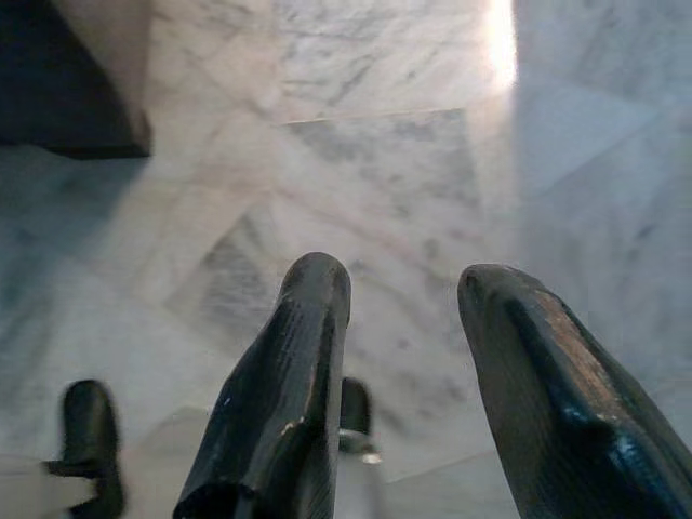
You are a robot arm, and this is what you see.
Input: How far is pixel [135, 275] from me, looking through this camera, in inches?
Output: 26.1 in.
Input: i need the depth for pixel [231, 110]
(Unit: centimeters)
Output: 70.7 cm.
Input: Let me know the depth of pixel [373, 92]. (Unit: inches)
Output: 28.0 in.
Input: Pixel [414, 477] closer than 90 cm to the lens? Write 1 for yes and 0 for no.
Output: 1
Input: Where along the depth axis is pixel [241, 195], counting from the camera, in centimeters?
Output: 67.7 cm.
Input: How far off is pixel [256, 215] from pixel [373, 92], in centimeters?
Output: 27.6 cm.
